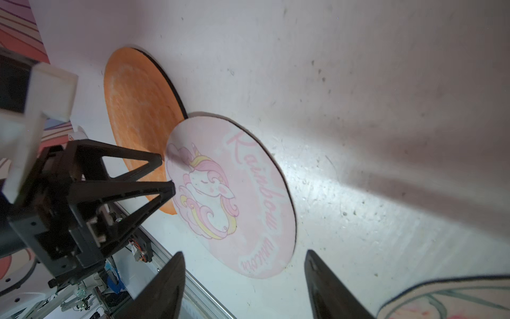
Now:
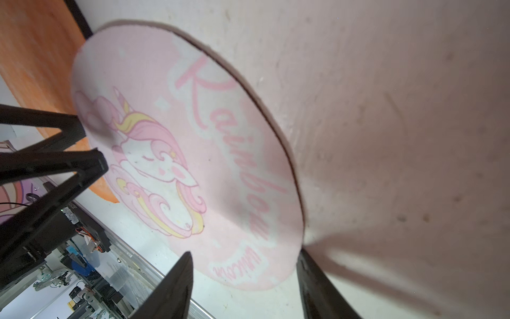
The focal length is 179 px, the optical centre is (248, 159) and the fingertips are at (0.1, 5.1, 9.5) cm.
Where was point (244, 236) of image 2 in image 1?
[262, 229]
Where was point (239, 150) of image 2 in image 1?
[258, 175]
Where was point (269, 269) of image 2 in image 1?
[279, 253]
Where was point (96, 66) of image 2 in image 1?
[186, 131]
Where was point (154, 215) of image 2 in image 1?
[201, 222]
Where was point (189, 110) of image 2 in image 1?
[232, 155]
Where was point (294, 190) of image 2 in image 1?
[287, 195]
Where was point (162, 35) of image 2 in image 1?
[222, 121]
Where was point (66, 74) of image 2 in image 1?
[165, 133]
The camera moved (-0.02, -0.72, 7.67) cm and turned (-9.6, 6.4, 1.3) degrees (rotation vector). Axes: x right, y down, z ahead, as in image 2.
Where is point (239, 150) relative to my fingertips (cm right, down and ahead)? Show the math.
Match in image 1: (258, 175)
Lens distortion: small
Corrected for the turn = (258, 175) rotated by (9.6, -6.4, -1.3) degrees = (238, 145)
Shift in y = 145 - 150 = -5 px, too small to triangulate
Depth by eye: about 8.4 cm
Right of the camera = (x - centre x) * depth / focal length = (239 - 248) * 8.4 / 179 = -0.4 cm
Down from the camera = (y - centre y) * depth / focal length = (150 - 159) * 8.4 / 179 = -0.4 cm
From the fingertips = (right, down, depth) - fingertips = (-0.4, -0.4, 8.4) - (0.1, 5.1, 9.5) = (-0.5, -5.5, -1.1) cm
Between the fingers? no
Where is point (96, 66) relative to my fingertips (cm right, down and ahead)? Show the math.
Match in image 1: (186, 131)
Lens distortion: small
Corrected for the turn = (186, 131) rotated by (9.6, -6.4, -1.3) degrees = (158, 99)
Shift in x = 158 - 96 = 62 px
Pixels from centre = 158 - 248 = -90 px
Depth = (focal length * move right - pixels from centre * move ahead) / shift = (179 * (-0.02) - (-90) * 7.67) / 62 = (-3.58 - (-690.3)) / 62 = 686.72 / 62 = 11.1 cm
Right of the camera: about -9.5 cm
Down from the camera: about -5.4 cm
From the fingertips = (right, down, depth) - fingertips = (-9.5, -5.4, 11.1) - (0.1, 5.1, 9.5) = (-9.6, -10.5, 1.6) cm
Between the fingers? no
